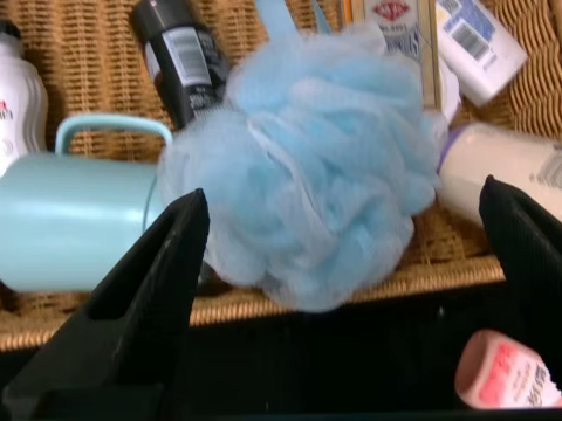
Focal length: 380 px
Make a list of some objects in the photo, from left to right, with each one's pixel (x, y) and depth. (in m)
- black bottle: [185, 64]; 0.223 m
- yellow box: [408, 27]; 0.239 m
- white bottle: [479, 50]; 0.269 m

